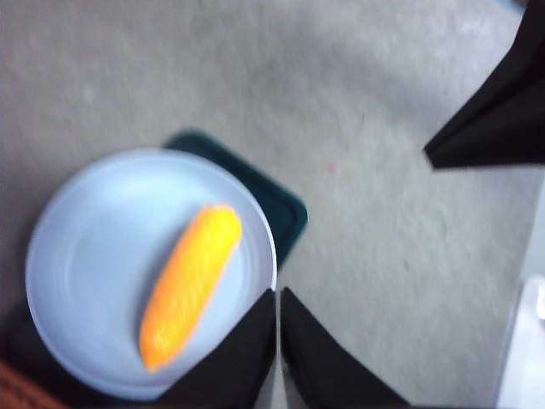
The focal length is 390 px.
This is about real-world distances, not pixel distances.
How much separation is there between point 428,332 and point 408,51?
39.5 centimetres

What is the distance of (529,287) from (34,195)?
0.532 meters

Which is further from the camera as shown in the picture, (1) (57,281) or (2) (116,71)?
(2) (116,71)

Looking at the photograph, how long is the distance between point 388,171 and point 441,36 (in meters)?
0.280

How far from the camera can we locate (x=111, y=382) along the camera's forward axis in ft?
0.958

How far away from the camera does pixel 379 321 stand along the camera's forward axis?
1.273 ft

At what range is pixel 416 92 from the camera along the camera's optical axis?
53.7 centimetres

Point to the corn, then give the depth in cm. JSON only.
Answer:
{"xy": [188, 285], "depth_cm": 32.6}

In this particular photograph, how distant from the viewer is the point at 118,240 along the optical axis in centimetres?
36.0

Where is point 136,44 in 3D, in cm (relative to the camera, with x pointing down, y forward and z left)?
(-18.8, 46.3, 16.0)

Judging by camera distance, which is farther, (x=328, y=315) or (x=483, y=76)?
(x=483, y=76)

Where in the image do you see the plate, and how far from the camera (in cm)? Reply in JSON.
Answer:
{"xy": [91, 256], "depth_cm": 34.8}

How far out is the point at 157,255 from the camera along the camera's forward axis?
14.31 inches

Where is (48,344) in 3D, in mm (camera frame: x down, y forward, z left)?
(101, 285, 162)

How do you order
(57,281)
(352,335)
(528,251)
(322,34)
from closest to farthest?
(57,281) → (352,335) → (528,251) → (322,34)

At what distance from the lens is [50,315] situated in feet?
0.994

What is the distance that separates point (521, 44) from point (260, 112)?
368 mm

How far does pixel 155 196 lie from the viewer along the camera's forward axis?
38.5 cm

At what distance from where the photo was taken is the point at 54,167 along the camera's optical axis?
0.382 m
